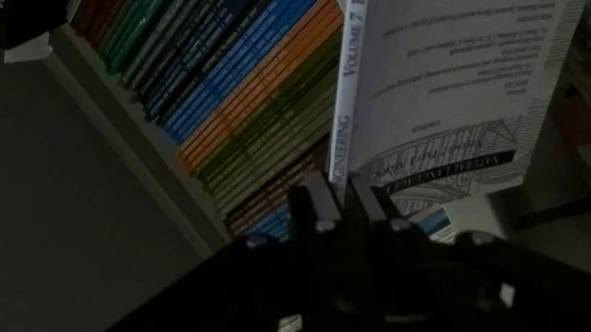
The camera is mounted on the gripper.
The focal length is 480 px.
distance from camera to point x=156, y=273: 621 mm
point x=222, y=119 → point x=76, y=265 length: 243 mm
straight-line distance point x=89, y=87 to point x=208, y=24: 284 mm
